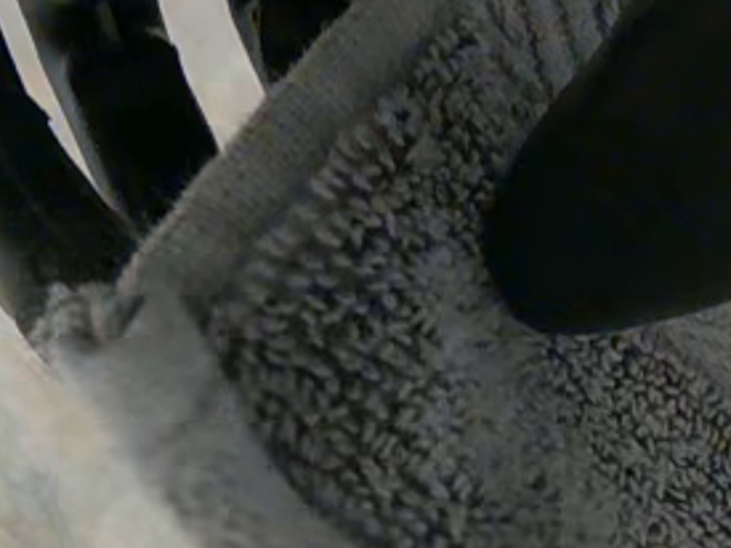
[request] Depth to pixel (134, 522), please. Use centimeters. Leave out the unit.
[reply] 61.3
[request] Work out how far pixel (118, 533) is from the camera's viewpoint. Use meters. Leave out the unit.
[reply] 0.612
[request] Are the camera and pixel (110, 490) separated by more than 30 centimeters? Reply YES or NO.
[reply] YES.
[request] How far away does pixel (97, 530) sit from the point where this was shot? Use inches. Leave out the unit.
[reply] 24.1
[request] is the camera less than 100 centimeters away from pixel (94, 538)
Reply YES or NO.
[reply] YES.
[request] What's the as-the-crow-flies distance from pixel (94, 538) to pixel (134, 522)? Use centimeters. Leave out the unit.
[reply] 2.5
